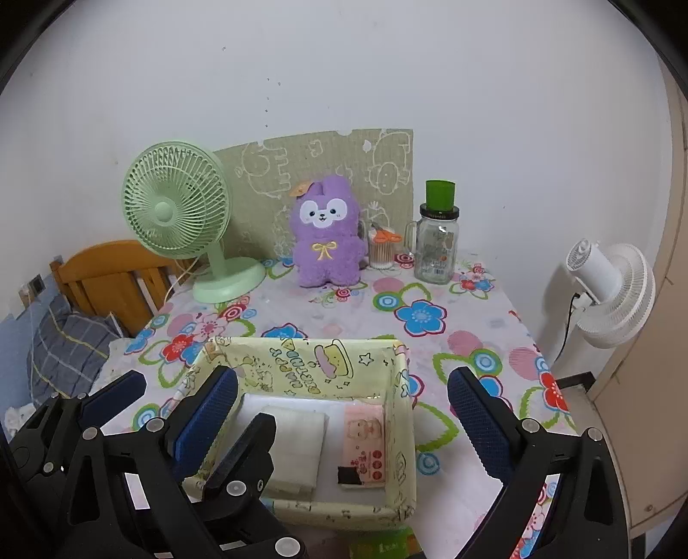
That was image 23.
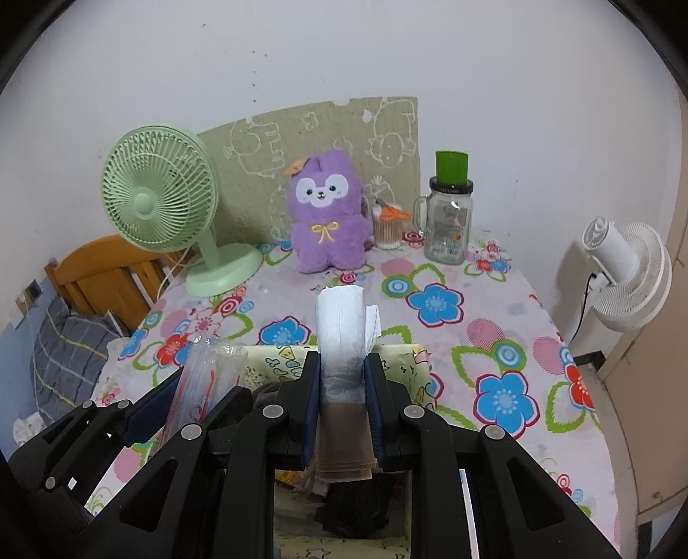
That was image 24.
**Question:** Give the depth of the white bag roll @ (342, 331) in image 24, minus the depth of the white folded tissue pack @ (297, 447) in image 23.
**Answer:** -8.6cm

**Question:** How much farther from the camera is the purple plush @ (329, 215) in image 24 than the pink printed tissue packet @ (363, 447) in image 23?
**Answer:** 19.2cm

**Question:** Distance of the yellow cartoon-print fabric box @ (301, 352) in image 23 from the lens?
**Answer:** Approx. 24.3cm

